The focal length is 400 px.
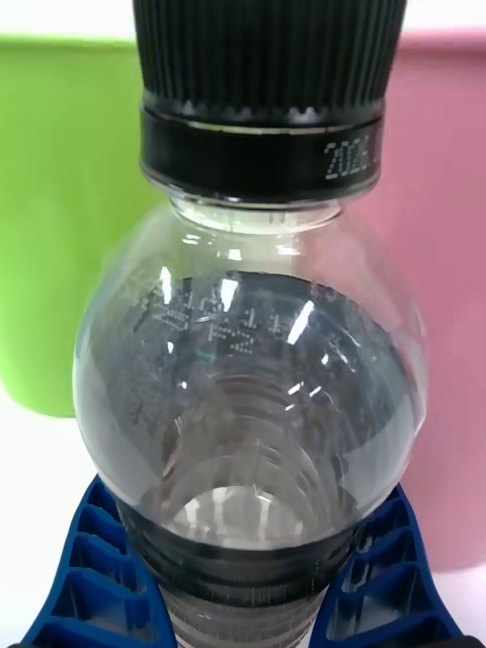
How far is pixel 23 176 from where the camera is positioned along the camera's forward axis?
7.21 inches

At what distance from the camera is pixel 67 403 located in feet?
0.886

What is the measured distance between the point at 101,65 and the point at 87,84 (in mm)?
11

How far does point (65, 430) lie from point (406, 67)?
27.6cm

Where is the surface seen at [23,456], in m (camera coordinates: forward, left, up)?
(0.256, 0.140, -0.084)

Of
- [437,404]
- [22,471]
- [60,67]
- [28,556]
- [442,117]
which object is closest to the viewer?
[442,117]

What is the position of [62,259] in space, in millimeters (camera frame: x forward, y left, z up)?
(211, 94, 36)

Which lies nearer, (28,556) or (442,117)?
(442,117)

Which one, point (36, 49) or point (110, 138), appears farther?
point (110, 138)

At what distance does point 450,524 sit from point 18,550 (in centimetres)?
21.5

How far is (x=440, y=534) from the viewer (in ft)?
0.588

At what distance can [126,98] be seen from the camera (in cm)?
18.9

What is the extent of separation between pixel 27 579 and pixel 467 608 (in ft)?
0.702

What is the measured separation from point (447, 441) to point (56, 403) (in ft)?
0.777

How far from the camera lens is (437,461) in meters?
0.156

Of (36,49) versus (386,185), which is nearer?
(386,185)

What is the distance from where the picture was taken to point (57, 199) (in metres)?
0.193

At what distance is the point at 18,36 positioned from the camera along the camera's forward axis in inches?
6.05

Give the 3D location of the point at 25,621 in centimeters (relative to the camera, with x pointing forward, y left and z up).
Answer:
(18.2, 9.8, -13.6)

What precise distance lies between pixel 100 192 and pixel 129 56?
6.3cm

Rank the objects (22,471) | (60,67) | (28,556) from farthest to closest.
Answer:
(22,471) → (28,556) → (60,67)

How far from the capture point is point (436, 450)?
15.3cm

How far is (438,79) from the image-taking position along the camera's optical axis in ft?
0.306
